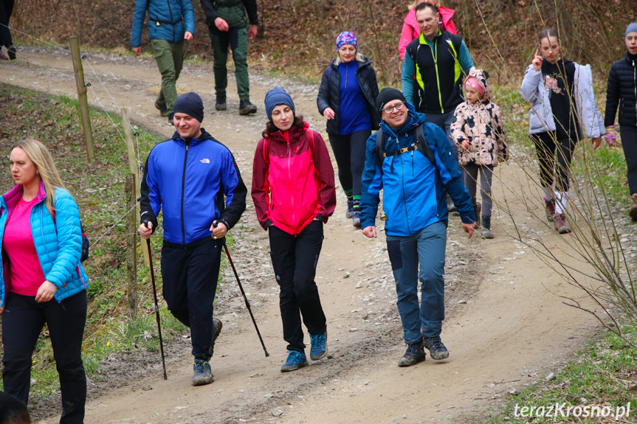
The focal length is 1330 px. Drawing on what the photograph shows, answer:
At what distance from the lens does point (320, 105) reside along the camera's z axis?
54.7 feet

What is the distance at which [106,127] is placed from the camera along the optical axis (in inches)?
1028

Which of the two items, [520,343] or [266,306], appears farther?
[266,306]

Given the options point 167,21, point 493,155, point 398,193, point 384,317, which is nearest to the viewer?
point 398,193

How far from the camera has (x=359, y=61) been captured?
54.7ft

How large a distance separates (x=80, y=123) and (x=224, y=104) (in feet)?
12.2

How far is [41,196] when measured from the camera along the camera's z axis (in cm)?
916

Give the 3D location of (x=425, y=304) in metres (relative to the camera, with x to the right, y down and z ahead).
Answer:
(0.86, 0.74, 10.68)

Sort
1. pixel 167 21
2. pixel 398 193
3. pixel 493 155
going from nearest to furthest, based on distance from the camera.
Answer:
pixel 398 193, pixel 493 155, pixel 167 21

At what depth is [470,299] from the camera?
14.2m

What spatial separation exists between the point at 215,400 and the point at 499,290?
5.08m

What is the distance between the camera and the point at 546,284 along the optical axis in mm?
14539

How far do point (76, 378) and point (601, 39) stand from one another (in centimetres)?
2225

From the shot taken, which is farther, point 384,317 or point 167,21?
point 167,21

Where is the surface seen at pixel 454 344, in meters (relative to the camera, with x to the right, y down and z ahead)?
(1.21, 1.18, 11.79)

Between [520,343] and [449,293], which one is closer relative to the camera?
[520,343]

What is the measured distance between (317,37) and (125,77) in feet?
36.4

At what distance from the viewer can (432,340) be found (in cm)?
1084

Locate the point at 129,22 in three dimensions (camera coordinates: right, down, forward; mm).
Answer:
(-7198, -7226, 50531)

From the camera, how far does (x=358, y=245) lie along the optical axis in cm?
1814

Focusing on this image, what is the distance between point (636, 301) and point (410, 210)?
2414mm

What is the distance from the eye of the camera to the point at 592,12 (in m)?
28.8

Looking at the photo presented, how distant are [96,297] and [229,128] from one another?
10061 mm
